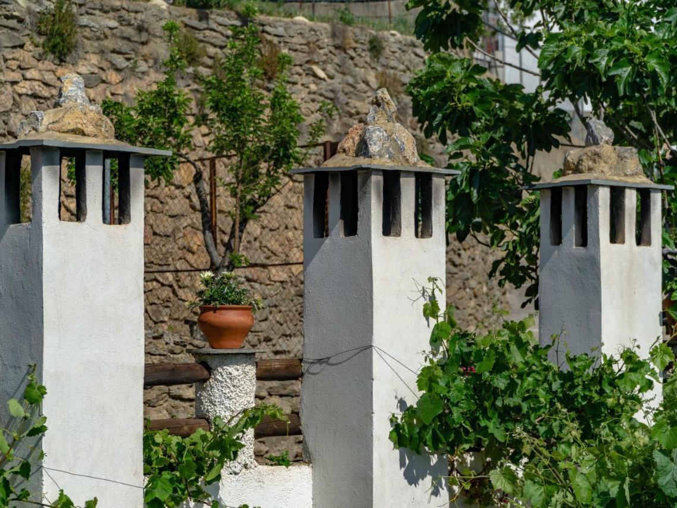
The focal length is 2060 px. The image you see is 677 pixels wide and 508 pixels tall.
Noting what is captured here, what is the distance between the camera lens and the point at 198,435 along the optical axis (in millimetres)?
8871

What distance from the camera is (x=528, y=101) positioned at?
50.4 feet

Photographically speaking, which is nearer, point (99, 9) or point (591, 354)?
point (591, 354)

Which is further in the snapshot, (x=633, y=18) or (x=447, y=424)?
(x=633, y=18)

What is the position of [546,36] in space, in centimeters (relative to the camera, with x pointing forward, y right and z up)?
(1420, 144, 150)

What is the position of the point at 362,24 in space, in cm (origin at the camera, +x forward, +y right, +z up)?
(2939, 34, 329)

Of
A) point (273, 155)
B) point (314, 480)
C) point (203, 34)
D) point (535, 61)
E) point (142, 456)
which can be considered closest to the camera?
point (142, 456)

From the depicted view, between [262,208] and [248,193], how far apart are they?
3267mm

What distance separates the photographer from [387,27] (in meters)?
30.1

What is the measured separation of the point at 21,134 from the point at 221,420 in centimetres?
173

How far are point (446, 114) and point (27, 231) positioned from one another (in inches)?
305

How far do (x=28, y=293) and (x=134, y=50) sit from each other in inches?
649

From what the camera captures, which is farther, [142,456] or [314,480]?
[314,480]

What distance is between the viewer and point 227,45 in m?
22.7

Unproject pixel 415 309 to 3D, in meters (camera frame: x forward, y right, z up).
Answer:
(9.59, 0.36, -0.26)

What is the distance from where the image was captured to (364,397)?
9.24 m

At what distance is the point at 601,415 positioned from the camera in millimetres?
10315

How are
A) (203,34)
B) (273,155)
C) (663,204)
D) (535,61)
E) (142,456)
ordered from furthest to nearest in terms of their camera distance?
(535,61) → (203,34) → (273,155) → (663,204) → (142,456)

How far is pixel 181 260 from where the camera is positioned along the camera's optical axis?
76.8ft

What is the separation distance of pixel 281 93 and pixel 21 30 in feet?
10.6

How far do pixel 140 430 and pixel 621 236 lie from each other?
3767 mm

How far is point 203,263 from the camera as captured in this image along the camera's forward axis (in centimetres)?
2346

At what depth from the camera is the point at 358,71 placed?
93.3ft
